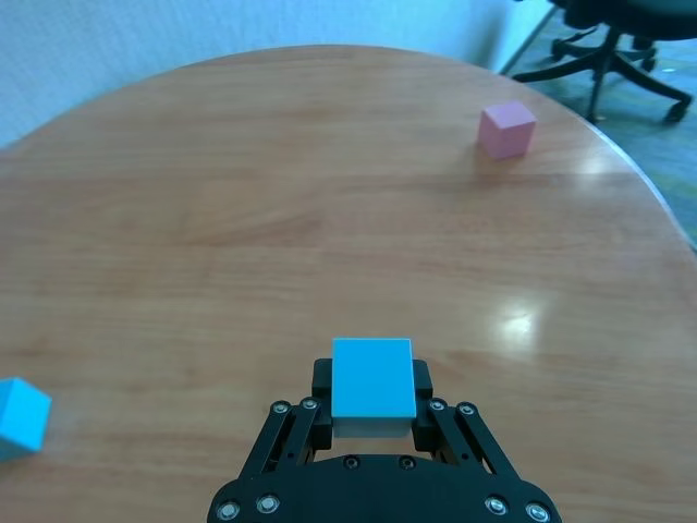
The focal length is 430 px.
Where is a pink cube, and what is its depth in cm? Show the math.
Pixel: (506, 124)
Edge pixels: (507, 102), (507, 157)
Size in the image = 157 − 102 = 55 px
Physical size ≈ 4.2 cm
Distance from the camera = focal length × physical size ÷ size in the image = 430 × 4.2 ÷ 55 = 32.8 cm
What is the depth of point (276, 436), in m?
0.130
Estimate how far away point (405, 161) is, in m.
0.348
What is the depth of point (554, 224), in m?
0.291
